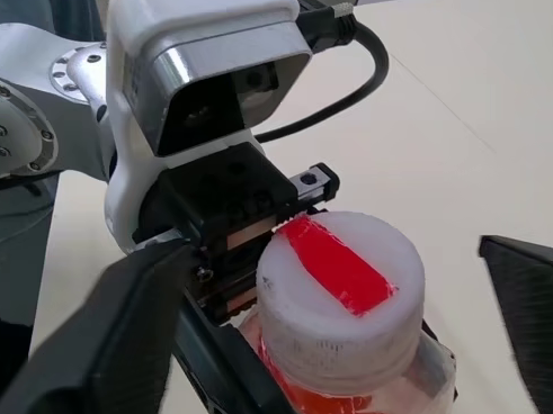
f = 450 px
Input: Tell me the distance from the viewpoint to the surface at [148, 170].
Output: around 13.9 cm
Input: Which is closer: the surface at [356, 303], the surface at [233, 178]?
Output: the surface at [356, 303]
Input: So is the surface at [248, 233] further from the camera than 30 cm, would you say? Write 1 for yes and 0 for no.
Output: 0
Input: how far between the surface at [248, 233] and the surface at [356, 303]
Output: around 4.4 cm
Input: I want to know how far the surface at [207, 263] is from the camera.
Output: around 13.5 cm
